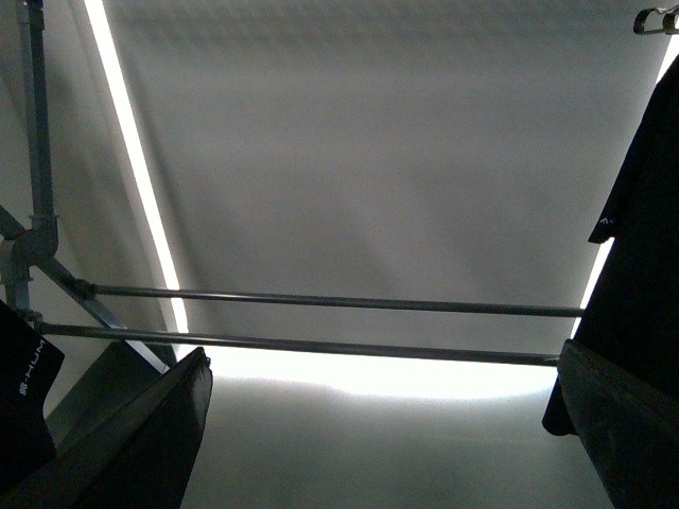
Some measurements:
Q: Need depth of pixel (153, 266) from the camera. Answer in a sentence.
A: It's about 1.489 metres away.
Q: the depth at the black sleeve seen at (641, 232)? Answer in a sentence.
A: Its depth is about 0.659 metres.
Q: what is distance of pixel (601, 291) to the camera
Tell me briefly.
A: About 0.734 metres.
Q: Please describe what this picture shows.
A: The picture shows horizontal metal rails and pipe fittings in front of a pale, brightly backlit surface, with dark fabric and dark gripper fingers at the sides.
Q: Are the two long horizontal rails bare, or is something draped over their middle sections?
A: The middle sections of the rails are bare.
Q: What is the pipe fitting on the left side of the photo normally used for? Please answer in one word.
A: Joining
